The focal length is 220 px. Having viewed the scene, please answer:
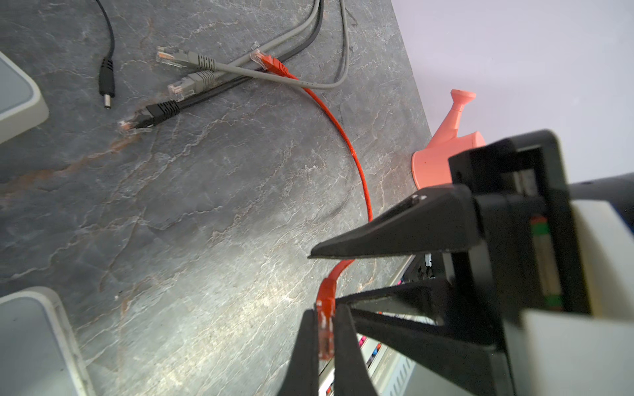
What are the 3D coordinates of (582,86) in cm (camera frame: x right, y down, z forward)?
(53.7, -20.7, 45.7)

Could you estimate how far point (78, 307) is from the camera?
13.3cm

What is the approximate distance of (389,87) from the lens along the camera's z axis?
1.510 feet

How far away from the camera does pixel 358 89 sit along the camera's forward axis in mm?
381

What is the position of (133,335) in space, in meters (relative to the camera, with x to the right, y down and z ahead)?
(-0.124, 0.087, 0.147)

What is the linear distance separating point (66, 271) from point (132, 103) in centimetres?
11.3

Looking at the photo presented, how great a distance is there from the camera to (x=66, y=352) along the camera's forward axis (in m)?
0.12

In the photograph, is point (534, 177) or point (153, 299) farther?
point (153, 299)

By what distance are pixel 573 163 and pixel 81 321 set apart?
0.81m

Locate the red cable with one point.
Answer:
(357, 164)

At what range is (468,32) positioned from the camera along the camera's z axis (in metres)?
0.54

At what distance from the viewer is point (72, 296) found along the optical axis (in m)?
0.13

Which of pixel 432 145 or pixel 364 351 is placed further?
pixel 432 145

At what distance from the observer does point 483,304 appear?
0.09 metres

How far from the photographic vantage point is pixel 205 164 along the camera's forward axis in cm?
19.5

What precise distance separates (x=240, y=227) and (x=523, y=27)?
26.97 inches

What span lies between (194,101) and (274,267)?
0.523ft

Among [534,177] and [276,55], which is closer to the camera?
[534,177]
